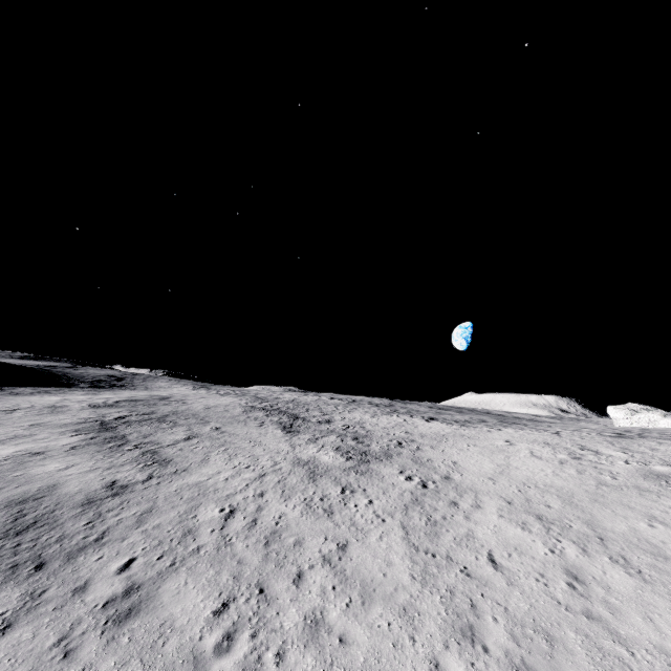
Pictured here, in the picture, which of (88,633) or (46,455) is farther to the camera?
(46,455)

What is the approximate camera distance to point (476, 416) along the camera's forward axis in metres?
56.3

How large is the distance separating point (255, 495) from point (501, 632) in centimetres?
1049

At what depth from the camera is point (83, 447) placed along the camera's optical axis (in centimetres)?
2091

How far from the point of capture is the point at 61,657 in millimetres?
7074

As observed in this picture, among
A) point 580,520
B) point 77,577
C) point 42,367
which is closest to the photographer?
point 77,577

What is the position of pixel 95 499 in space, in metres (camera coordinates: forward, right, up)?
(14.16, -10.11, -6.92)

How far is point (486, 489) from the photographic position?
51.3ft

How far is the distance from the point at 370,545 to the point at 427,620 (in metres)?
3.30

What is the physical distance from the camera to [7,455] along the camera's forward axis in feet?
60.8

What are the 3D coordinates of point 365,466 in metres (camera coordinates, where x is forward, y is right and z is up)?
(19.39, 1.73, -7.54)

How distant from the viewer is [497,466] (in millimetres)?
19109

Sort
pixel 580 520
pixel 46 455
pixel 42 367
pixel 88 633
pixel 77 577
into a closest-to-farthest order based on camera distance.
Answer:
pixel 88 633
pixel 77 577
pixel 580 520
pixel 46 455
pixel 42 367

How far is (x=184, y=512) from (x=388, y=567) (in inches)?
327

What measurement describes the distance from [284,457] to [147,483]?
758 cm

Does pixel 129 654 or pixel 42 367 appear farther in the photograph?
pixel 42 367

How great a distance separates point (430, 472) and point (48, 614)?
15.7m

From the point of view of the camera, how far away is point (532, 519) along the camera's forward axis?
12602mm

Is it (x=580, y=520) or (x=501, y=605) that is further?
(x=580, y=520)

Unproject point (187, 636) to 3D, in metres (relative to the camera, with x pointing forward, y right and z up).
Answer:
(7.62, -3.37, -6.85)

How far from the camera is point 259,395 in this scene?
66312 mm

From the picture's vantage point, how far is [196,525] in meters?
12.4

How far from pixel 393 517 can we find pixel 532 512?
5.47m
